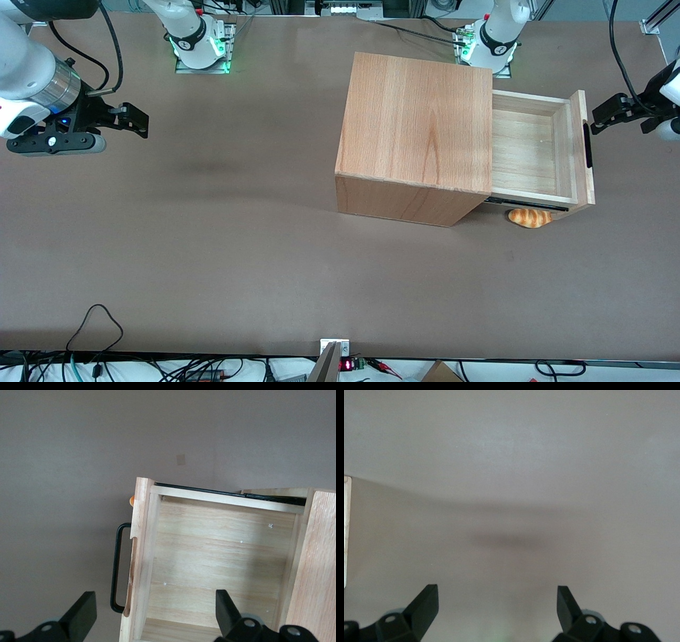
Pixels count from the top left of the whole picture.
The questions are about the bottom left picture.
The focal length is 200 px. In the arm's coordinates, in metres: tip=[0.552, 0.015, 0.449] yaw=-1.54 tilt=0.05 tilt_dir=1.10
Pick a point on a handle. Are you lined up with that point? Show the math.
Handle: at (115, 568)
Spot straight below the gripper: (168, 528)
Offset right in the picture ≈ -0.094 m
Offset up in the picture ≈ -0.062 m
Picture right, in the arm's axes = (cos(yaw), sin(yaw)) = (cos(-1.54), sin(-1.54)) = (0.031, -1.000)
Picture up, in the arm's axes = (-sin(yaw), cos(yaw)) = (1.000, 0.031)
Move = offset right × picture right + offset up × picture up = -0.094 × (0.031, -1.000) + (-0.062) × (1.000, 0.031) = (-0.065, 0.092) m
New position = tip + move = (0.552, 0.015) + (-0.065, 0.092) = (0.487, 0.107) m
Distance to move = √((-0.065)² + 0.092²) = 0.113 m
Lined up (within 0.02 m)? 0.113 ≥ 0.02, so no
